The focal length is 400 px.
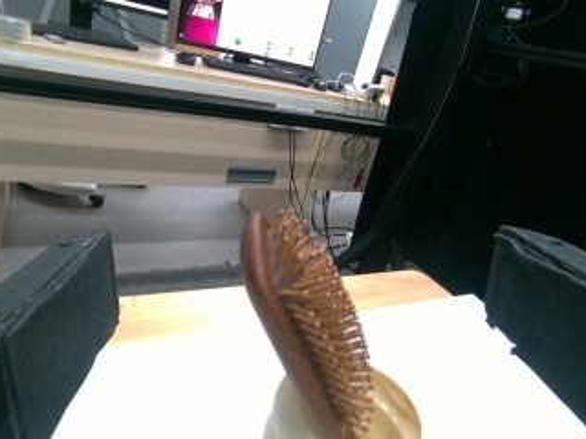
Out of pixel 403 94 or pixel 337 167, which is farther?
pixel 337 167

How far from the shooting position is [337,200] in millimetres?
2103

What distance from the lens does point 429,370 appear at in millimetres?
452

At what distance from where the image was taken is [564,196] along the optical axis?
4.093 ft

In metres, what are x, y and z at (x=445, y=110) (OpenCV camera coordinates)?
(0.508, -0.365, 1.370)

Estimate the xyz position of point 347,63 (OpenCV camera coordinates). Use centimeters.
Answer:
(62.6, -184.5, 473.6)

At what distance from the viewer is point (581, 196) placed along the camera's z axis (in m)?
1.209

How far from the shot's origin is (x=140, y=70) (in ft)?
3.804

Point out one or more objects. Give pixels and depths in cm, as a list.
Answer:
- monitor (266, 28): 162.2 cm
- brush (306, 315): 17.4 cm

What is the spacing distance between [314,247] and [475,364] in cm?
38.4

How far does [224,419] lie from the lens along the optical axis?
1.071 ft

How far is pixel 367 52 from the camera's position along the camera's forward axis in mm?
4715

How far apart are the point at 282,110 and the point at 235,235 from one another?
0.852 meters

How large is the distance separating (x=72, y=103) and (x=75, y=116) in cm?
4.1

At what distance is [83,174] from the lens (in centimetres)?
127.8

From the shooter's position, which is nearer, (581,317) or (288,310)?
(581,317)

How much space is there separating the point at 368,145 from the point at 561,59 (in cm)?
73.2
